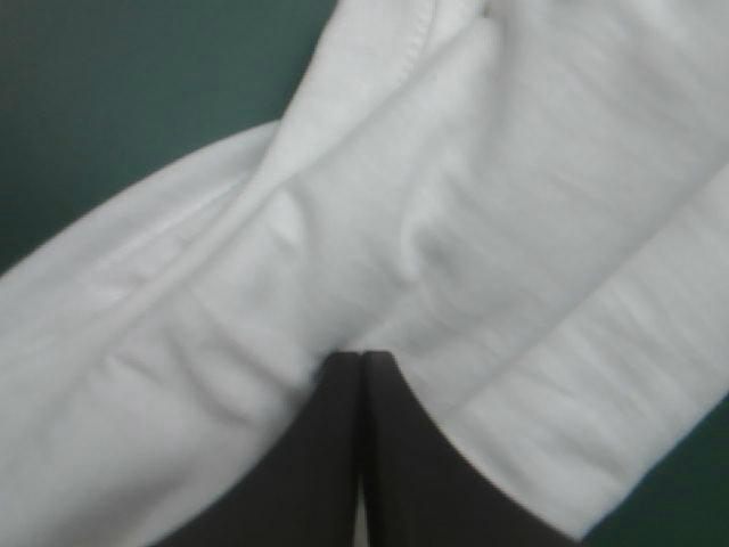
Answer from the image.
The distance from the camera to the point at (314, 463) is 8 cm.
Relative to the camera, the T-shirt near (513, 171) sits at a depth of 12 cm.
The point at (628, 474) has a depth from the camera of 13 cm.
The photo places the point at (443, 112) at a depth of 12 cm.
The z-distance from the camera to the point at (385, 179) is 12 cm.
